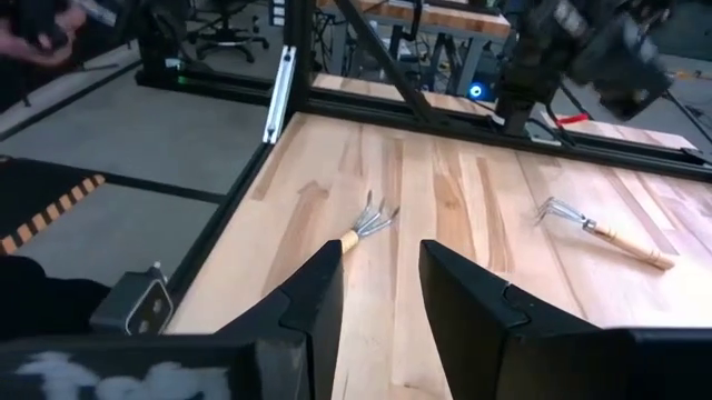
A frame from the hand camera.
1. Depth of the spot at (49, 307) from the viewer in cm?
47.3 centimetres.
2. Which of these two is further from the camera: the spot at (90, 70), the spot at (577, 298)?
The spot at (90, 70).
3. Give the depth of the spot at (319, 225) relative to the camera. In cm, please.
40.8 centimetres.
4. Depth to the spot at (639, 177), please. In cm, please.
57.8 centimetres.
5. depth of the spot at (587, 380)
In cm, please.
4.2 centimetres.
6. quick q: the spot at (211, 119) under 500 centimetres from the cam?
Yes.
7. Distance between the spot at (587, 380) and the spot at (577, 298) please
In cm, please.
39.5 centimetres.
